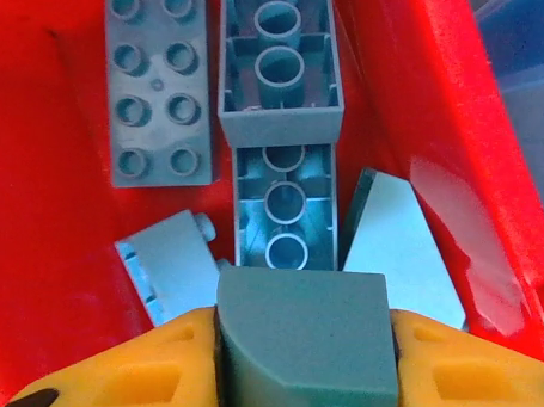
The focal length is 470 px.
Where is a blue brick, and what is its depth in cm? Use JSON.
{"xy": [154, 20], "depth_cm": 14.4}
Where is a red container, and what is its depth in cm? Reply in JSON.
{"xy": [19, 215], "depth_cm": 11.3}
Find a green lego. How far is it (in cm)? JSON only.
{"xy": [311, 376], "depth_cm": 6.5}
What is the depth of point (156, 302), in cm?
15.1
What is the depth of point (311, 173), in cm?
14.4
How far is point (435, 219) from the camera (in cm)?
13.0
